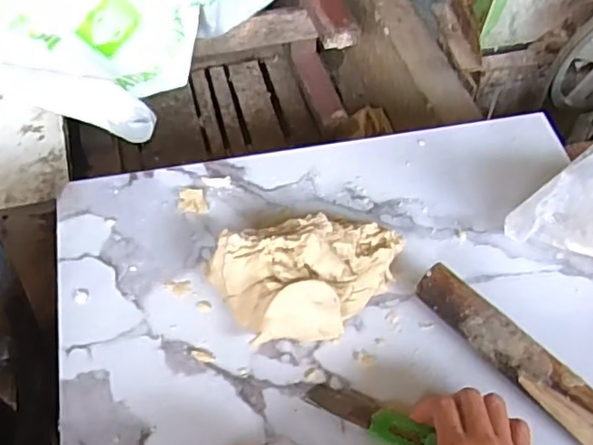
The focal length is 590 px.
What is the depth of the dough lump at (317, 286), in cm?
47.9
